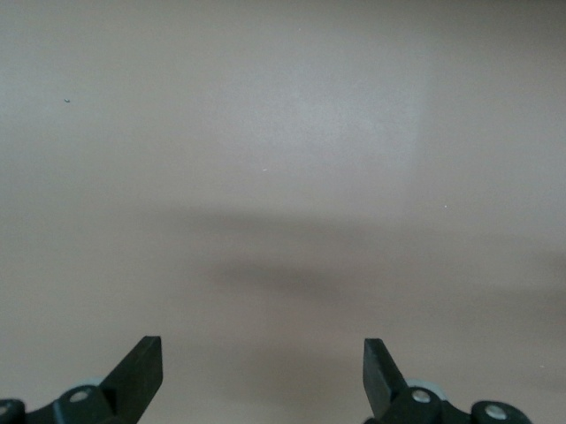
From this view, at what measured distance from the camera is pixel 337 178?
509 millimetres

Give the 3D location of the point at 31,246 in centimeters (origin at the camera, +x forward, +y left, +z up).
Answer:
(54.7, 41.0, -5.0)

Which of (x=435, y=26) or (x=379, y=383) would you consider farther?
(x=435, y=26)

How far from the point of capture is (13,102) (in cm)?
51.1

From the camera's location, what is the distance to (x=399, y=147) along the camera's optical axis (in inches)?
19.60

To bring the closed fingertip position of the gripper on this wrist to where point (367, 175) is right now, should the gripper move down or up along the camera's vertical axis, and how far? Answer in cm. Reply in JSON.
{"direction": "up", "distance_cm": 12.2}

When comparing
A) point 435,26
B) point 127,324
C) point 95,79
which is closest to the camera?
point 435,26

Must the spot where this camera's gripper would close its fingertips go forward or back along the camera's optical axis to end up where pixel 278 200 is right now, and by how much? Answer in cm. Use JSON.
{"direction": "forward", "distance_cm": 35.4}

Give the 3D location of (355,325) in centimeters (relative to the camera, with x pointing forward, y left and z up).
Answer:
(54.4, -11.2, -17.5)

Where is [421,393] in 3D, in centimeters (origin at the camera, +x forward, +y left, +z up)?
(10.2, -4.1, -5.4)

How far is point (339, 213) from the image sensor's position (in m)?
0.517

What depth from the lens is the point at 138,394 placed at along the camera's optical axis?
0.128m

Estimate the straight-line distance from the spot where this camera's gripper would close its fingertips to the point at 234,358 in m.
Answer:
0.439

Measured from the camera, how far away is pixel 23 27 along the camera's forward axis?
1.621ft

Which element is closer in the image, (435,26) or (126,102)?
(435,26)

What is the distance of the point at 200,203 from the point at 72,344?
0.331 meters

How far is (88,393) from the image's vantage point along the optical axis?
0.345 feet

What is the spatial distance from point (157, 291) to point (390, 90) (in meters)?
0.469

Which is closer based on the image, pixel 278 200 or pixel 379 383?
pixel 379 383

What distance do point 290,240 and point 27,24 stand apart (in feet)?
1.623

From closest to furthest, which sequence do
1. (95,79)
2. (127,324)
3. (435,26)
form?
(435,26) → (95,79) → (127,324)

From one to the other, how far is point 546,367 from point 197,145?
0.648 meters

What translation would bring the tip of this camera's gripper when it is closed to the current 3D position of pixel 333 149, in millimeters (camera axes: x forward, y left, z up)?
(338, -81, 159)

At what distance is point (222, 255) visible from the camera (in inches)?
21.08

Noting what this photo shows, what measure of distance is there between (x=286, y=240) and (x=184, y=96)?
262 mm

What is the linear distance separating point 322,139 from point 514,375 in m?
0.487

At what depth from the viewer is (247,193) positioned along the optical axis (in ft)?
1.700
